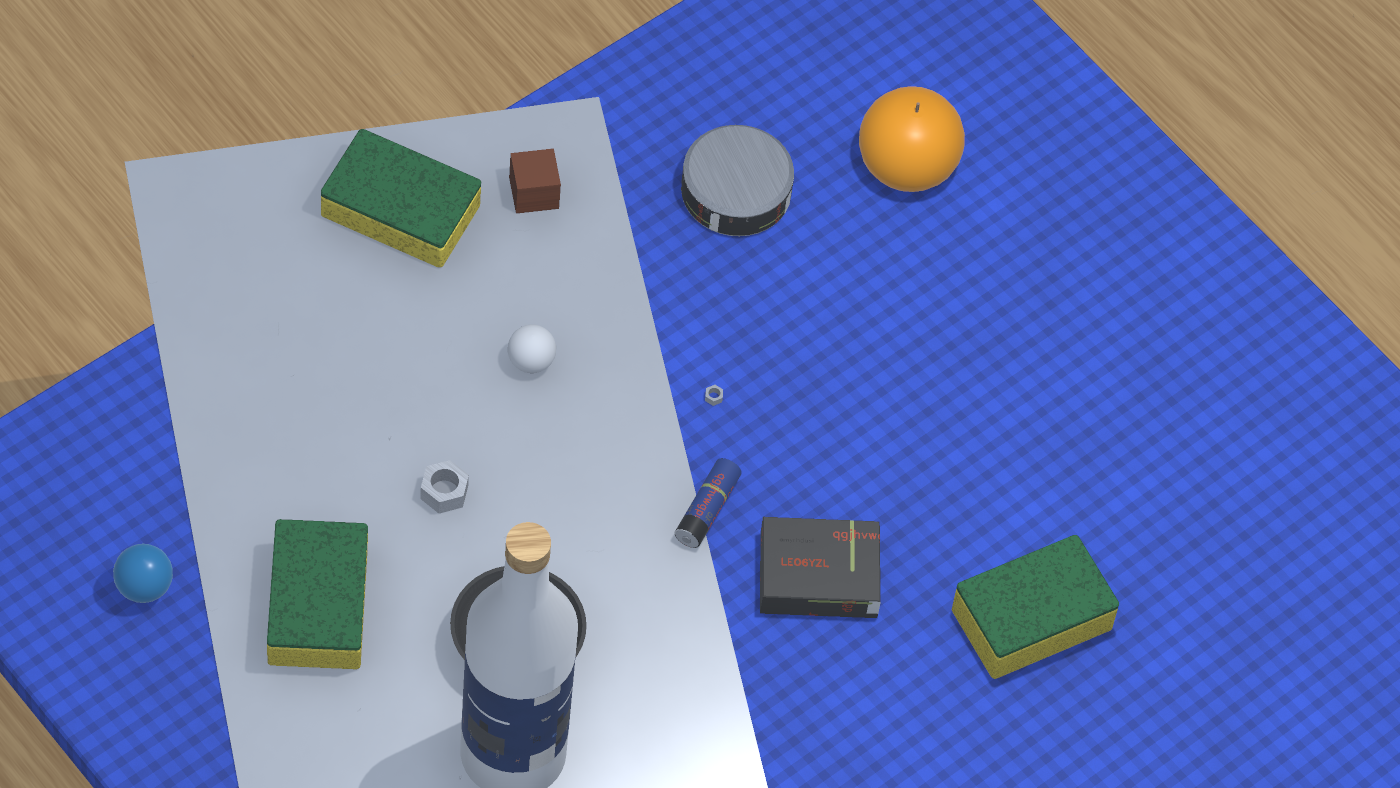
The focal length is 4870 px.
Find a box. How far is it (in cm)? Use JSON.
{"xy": [820, 567], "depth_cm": 355.3}
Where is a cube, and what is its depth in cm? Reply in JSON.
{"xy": [534, 181], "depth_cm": 370.3}
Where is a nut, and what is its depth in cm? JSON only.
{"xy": [444, 474], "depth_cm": 359.1}
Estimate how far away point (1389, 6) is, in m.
4.65
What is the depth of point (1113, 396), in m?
3.68
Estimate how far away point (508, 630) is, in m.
3.29
